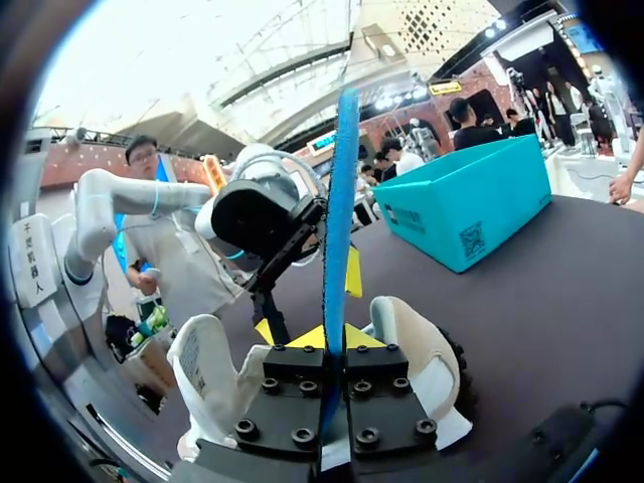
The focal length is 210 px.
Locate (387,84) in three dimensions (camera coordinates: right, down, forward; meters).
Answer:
(1.664, -5.308, 5.232)

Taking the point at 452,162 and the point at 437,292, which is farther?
the point at 452,162

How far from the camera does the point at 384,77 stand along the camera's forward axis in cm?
512.1

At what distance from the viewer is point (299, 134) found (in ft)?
21.372

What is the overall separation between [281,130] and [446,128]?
5352mm

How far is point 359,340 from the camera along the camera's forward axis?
0.093m

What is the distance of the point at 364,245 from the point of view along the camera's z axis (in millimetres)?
630

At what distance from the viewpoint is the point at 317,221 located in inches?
7.99

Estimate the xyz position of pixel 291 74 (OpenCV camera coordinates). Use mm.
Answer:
(-1384, -5271, 4780)

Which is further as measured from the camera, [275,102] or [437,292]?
[275,102]

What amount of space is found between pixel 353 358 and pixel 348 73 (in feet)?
24.772

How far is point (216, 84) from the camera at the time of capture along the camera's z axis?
3.642 meters

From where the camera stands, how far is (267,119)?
231.30 inches

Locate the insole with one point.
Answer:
(340, 221)

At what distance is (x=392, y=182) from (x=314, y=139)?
7.016 metres

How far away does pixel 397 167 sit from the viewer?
7.005 feet

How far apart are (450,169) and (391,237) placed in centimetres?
31.2

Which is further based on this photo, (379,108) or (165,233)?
(379,108)
